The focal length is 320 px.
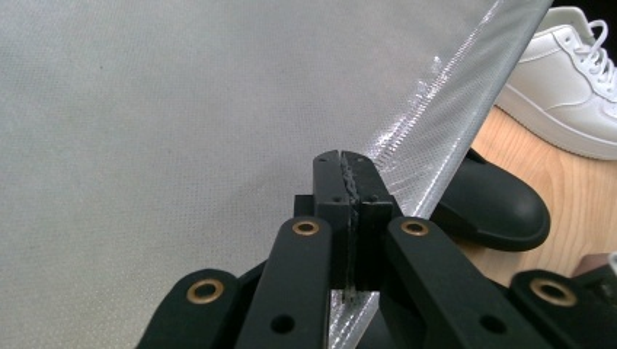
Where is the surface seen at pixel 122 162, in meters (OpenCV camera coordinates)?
(-0.095, -0.006, 0.161)

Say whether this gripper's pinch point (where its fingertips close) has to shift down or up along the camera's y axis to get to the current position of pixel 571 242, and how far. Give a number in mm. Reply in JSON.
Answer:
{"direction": "down", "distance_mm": 70}

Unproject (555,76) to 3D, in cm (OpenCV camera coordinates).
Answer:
(28.2, -11.3, 35.9)

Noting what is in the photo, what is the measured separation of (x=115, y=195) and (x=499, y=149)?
405mm

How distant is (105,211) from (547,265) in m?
0.387

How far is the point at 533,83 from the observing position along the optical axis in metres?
0.372

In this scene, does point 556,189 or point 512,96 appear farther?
point 512,96

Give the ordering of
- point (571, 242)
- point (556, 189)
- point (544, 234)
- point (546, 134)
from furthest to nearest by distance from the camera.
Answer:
point (546, 134), point (556, 189), point (571, 242), point (544, 234)

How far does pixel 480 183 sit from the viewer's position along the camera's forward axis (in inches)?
11.62

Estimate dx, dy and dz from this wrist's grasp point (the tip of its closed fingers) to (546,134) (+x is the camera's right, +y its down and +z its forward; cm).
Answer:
(29.0, -5.3, 28.3)

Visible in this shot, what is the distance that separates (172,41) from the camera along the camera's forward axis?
0.188 metres

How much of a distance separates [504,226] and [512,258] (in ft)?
0.210

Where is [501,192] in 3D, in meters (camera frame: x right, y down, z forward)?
(0.179, 0.017, 0.292)

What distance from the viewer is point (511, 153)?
0.385 meters

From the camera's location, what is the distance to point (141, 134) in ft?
0.550

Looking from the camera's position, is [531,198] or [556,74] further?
[556,74]

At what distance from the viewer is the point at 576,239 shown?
0.338 metres

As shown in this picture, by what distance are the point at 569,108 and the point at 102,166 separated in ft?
1.526

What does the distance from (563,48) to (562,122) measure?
8.6 cm

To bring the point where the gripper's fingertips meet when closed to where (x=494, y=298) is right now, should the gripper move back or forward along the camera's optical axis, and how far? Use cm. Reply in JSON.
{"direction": "back", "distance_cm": 5.7}

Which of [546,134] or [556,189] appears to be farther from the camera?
[546,134]

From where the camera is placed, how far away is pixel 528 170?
375 mm

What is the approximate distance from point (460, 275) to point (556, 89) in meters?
0.417

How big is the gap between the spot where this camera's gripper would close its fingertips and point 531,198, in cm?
26.9

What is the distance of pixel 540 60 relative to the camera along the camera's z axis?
0.356 m

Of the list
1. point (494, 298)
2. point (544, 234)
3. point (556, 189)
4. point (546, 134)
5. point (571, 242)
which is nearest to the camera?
point (494, 298)

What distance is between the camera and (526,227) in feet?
0.917
